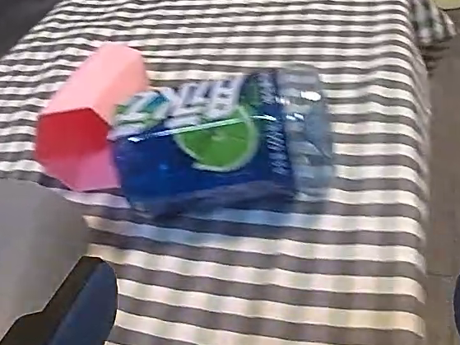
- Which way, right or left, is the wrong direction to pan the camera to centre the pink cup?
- right
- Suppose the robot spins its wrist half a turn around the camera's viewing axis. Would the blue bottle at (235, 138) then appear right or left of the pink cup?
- left
